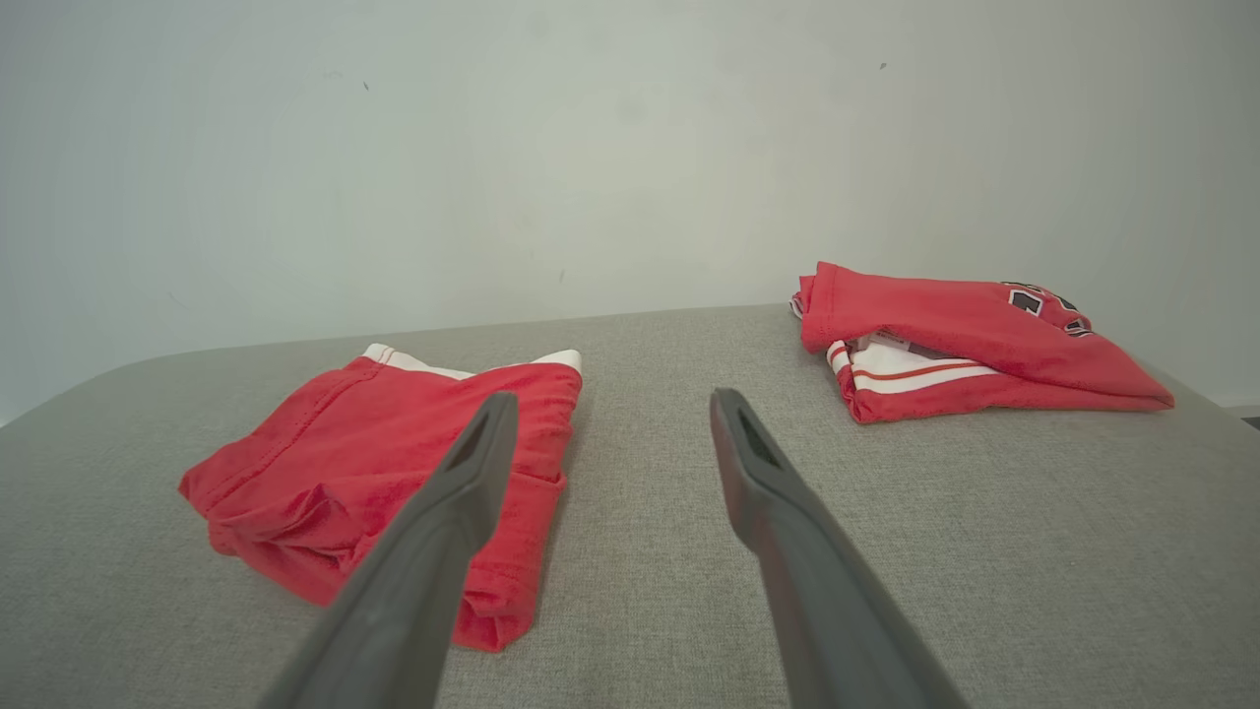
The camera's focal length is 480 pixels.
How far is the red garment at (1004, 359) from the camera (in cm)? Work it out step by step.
True size: about 20.9 cm
Opposite edges: (802, 338), (1147, 374)
Size in the image = sqrt((1147 - 802)^2 + (374 - 338)^2) = 347 px
Depth = focal length * true size / size in the image = 480 * 20.9 / 347 = 28.9 cm
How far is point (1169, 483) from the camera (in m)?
0.229
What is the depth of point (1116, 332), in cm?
60.9
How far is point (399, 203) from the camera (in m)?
0.598
